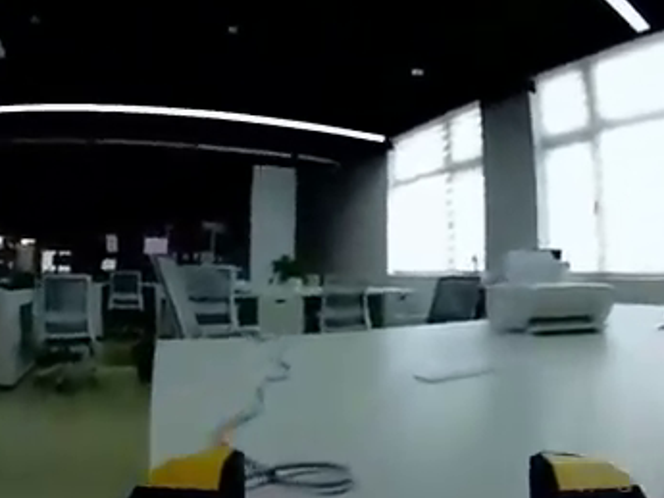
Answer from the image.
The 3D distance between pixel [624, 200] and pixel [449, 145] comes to 81.9 inches.
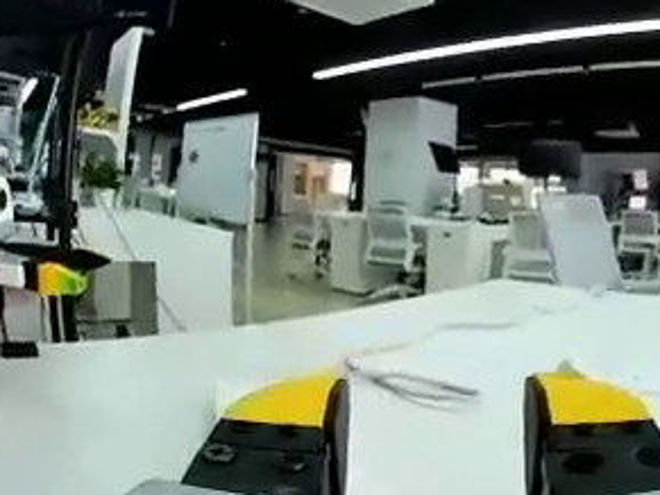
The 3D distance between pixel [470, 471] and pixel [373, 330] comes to 16.1 inches.
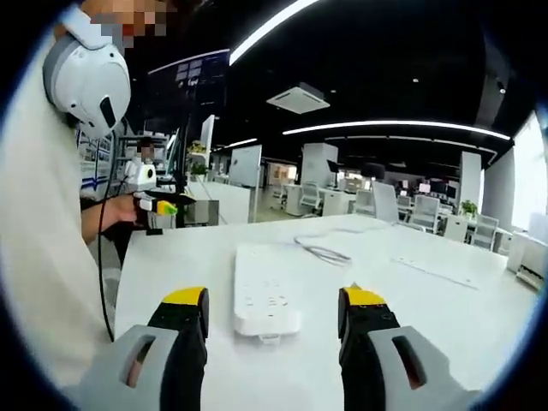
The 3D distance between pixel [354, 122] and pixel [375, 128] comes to 33.9 inches.
